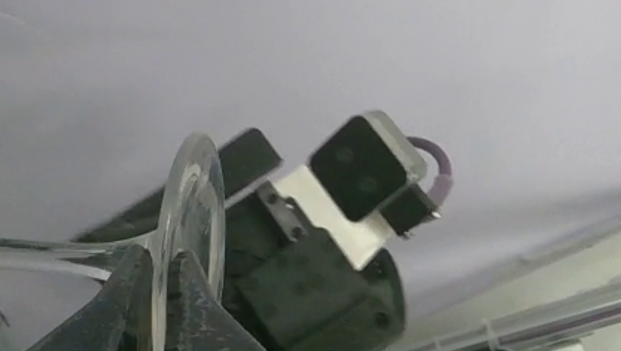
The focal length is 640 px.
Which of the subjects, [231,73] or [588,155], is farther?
[588,155]

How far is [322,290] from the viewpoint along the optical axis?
287 mm

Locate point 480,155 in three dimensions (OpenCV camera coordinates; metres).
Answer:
(0.185, -0.023, 0.766)

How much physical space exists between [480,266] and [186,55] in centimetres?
43.9

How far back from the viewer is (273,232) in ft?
0.999

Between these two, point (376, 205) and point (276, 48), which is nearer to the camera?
point (376, 205)

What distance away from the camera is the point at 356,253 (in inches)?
12.64

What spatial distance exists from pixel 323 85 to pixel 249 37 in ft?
0.313

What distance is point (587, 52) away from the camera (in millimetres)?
745

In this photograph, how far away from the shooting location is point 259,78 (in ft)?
2.212

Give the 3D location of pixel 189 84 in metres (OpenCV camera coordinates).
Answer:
(-0.127, -0.096, 0.661)

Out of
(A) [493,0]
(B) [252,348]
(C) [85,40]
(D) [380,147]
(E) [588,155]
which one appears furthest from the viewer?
(E) [588,155]

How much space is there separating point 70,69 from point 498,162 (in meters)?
0.485

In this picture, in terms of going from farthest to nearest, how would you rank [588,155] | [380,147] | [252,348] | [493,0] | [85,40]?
[588,155] → [493,0] → [85,40] → [380,147] → [252,348]

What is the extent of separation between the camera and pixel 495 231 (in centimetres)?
81.0

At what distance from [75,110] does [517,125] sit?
0.485 meters

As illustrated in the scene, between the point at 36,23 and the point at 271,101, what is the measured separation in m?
0.256

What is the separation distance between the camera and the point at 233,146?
29.5 cm

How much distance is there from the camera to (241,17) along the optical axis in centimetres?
64.5

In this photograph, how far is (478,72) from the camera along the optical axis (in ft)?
2.378

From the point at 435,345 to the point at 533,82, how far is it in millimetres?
312

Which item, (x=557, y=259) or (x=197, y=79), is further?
(x=557, y=259)

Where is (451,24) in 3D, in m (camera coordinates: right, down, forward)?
(0.141, -0.155, 0.697)
